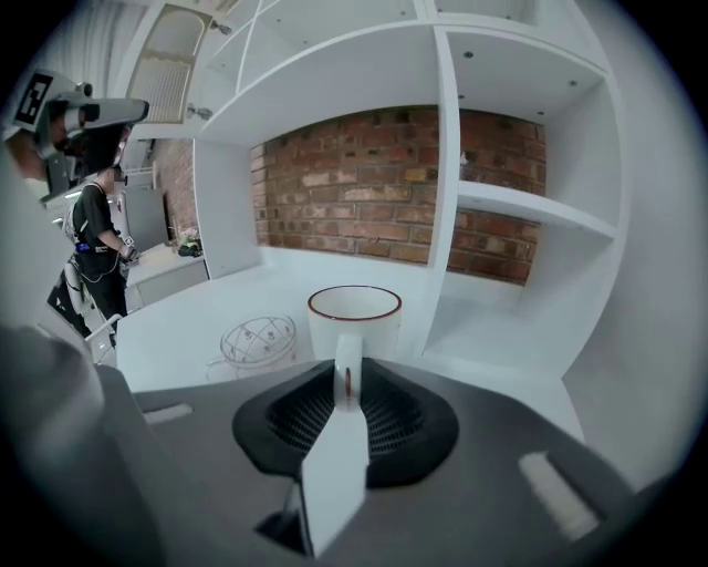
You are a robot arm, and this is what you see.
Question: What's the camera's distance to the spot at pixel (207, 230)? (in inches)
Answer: 18.9 inches

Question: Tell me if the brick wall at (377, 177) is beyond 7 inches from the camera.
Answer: Yes

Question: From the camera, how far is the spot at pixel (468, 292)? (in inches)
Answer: 15.3 inches

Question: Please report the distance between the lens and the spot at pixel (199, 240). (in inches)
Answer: 43.4 inches

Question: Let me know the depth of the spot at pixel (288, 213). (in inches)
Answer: 25.7 inches

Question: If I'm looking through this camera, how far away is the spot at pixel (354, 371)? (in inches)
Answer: 3.9 inches

